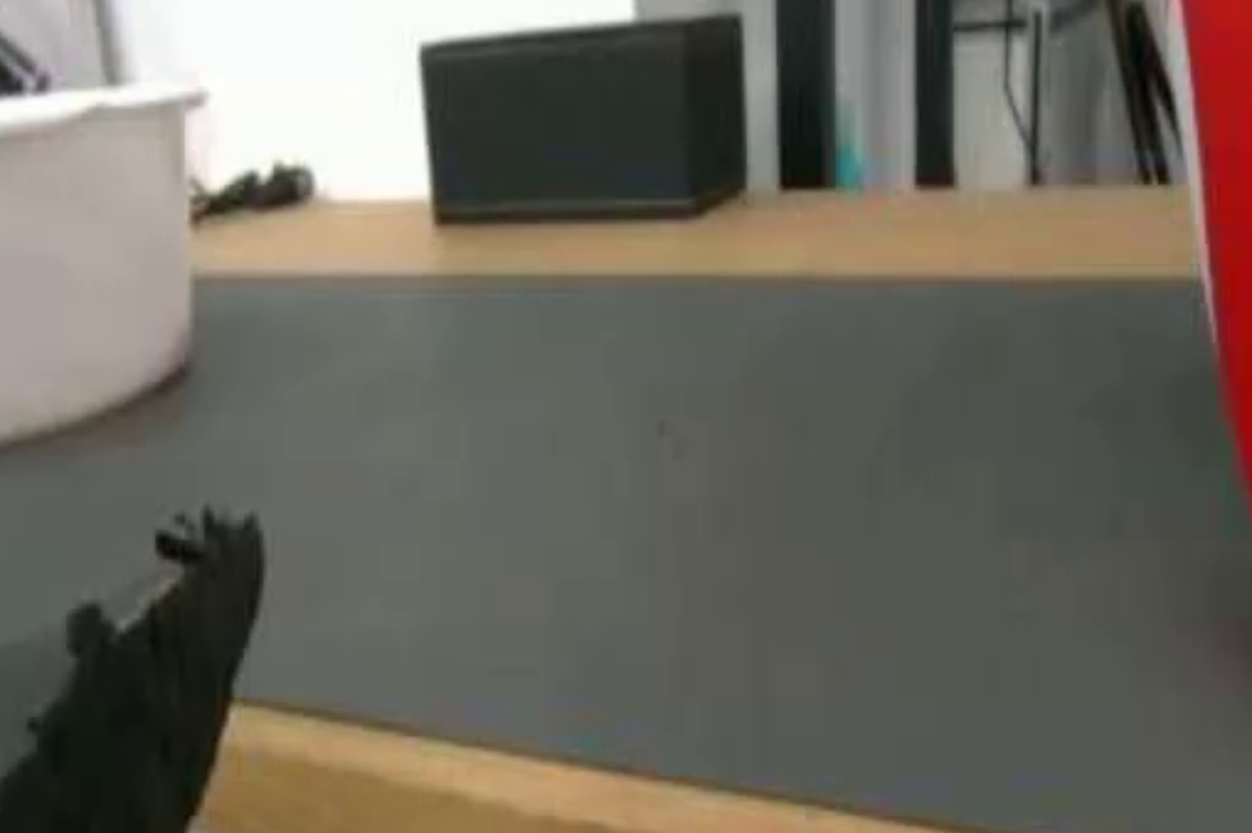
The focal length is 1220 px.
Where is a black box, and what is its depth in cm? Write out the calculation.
Pixel: (555, 124)
Edges: (429, 139), (744, 112)
Span in the image = √((744 − 429)² + (139 − 112)²) = 316 px
Physical span ≈ 22.4 cm
Depth = focal length × physical span / span in the image = 1220 × 22.4 / 316 = 86.5 cm
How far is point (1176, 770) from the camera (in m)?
0.247
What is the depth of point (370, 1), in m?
1.010
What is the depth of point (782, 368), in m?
0.508
